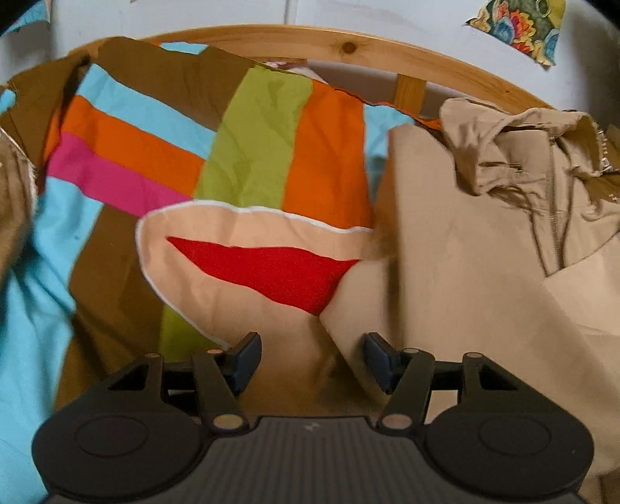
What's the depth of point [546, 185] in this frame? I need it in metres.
0.262 m
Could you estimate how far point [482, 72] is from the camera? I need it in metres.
0.334 m
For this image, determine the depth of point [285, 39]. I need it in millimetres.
321 mm
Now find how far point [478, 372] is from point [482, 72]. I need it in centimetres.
49.6 cm
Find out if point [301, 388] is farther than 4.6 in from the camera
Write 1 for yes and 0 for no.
1
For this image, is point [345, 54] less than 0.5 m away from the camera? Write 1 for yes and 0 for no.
1
